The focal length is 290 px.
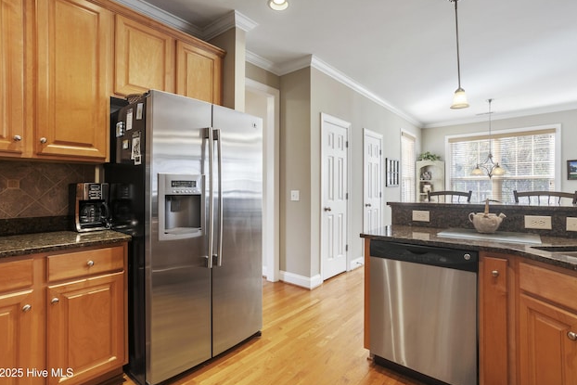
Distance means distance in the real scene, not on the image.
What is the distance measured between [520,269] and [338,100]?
304cm

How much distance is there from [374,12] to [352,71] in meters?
1.34

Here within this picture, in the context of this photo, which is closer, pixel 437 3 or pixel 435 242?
pixel 435 242

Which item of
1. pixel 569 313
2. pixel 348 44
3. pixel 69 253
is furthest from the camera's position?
pixel 348 44

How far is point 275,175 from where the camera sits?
3673 millimetres

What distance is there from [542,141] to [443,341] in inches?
244

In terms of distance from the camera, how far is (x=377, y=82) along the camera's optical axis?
14.2 ft

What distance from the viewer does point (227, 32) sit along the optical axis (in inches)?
105

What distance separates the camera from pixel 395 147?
5.76 meters

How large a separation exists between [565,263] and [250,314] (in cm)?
186

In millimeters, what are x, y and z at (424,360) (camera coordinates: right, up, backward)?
(801, -990, -1728)

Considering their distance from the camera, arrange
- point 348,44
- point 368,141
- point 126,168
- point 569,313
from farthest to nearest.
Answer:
point 368,141 > point 348,44 > point 126,168 > point 569,313

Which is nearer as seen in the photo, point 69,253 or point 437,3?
point 69,253

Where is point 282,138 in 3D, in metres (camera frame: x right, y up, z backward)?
(-0.08, 0.68, -3.68)

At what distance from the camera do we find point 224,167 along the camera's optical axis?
2.02m

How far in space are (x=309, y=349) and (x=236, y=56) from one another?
2490 mm

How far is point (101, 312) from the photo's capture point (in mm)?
1667

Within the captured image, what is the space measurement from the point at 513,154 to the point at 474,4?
4.93 metres

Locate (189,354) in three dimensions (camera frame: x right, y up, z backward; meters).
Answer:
(-0.62, -1.02, -1.83)

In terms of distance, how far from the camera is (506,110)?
5.97m

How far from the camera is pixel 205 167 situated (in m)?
1.90

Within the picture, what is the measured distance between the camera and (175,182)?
1751 mm

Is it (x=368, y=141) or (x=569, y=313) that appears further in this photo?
(x=368, y=141)
